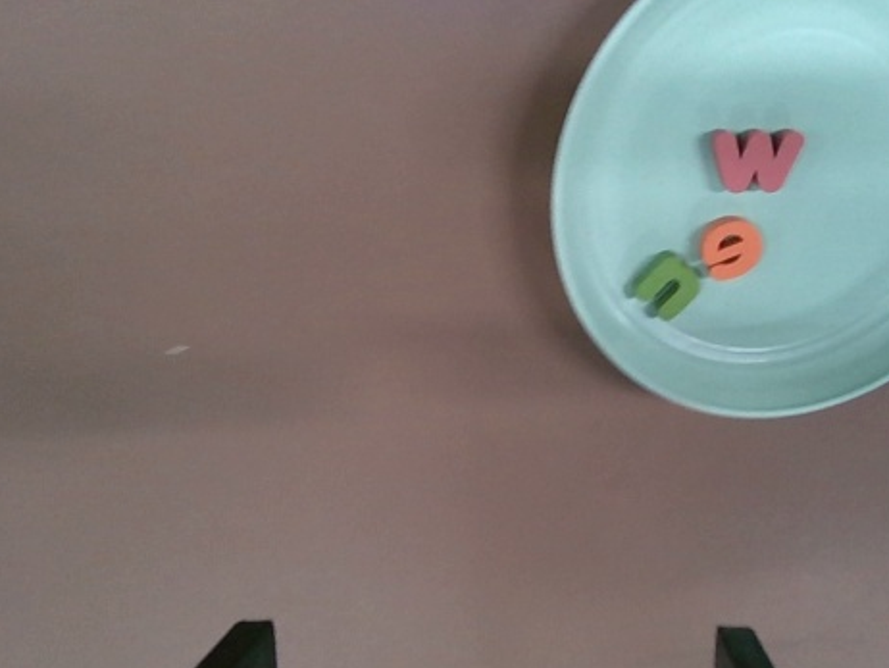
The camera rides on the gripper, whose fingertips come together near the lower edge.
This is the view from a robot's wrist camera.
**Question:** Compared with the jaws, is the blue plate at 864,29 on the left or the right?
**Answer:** right

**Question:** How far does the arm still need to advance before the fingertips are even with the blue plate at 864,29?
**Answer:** approximately 134 millimeters

